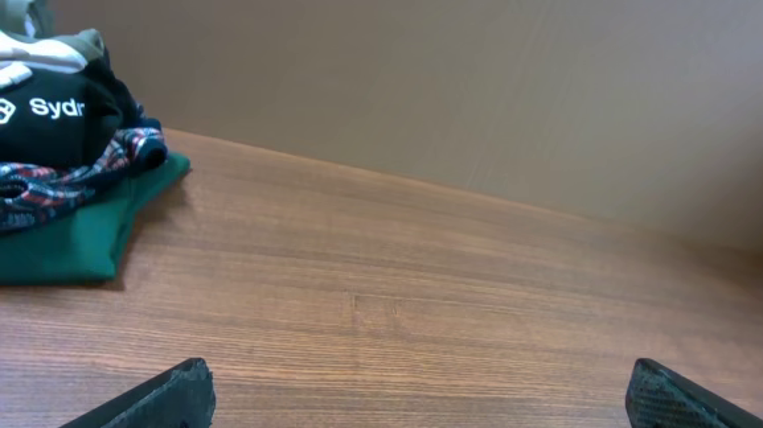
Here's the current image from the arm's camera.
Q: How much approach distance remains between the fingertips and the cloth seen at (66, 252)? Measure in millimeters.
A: ~180 millimeters
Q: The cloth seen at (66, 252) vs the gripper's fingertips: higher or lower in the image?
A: higher
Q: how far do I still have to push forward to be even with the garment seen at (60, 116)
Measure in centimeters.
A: ~22 centimeters
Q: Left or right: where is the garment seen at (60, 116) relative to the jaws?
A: left
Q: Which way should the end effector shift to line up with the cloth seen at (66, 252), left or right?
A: left
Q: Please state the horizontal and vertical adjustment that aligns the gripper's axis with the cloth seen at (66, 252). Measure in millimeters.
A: 242 millimeters left and 69 millimeters down
